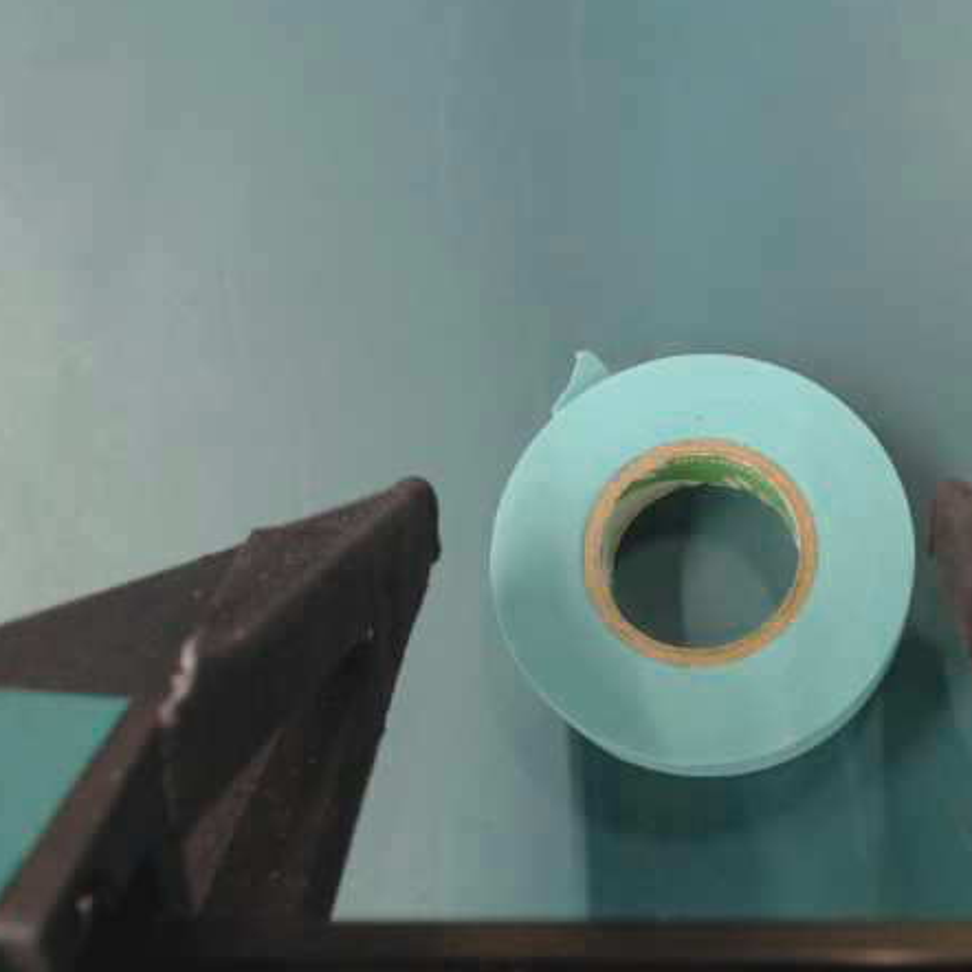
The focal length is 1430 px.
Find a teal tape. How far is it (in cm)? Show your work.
Location: (715, 418)
Edges: (491, 565), (911, 565)
Apparent size = 911 - 491 = 420 px
Real size ≈ 5.3 cm
Distance from the camera = focal length · real size / apparent size = 1430 · 5.3 / 420 = 18.0 cm
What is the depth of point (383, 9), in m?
0.229
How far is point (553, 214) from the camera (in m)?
0.212
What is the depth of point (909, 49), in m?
0.214
